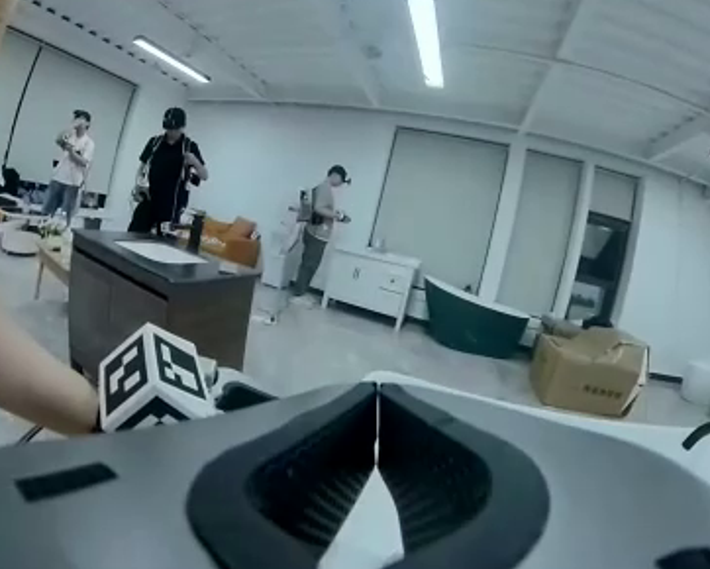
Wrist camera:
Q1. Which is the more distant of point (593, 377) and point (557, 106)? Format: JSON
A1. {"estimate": "point (557, 106)"}

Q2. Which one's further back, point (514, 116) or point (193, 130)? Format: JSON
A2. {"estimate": "point (193, 130)"}

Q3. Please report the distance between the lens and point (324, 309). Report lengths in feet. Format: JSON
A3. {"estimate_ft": 11.9}

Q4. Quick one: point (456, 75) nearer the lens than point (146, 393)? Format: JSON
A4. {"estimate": false}

